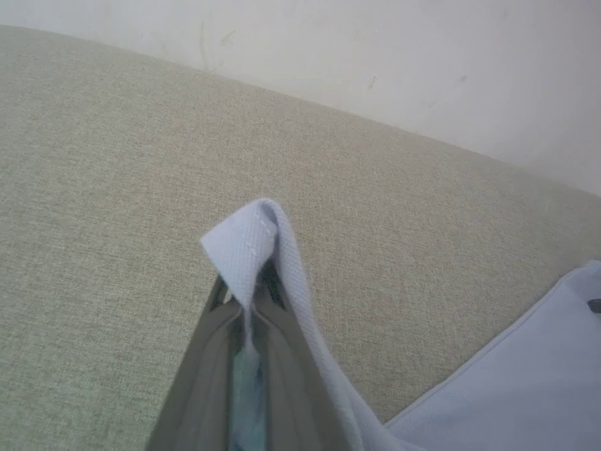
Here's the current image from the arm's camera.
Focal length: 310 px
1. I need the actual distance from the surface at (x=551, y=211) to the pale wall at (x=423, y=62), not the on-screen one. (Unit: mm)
about 270 millimetres
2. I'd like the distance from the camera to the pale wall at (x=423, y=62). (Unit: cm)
about 47.8 centimetres
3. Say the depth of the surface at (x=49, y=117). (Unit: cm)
about 21.6 centimetres
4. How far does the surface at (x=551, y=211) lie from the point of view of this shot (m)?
about 0.368 metres
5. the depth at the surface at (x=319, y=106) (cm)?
about 37.2 centimetres
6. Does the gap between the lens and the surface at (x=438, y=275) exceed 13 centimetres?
yep
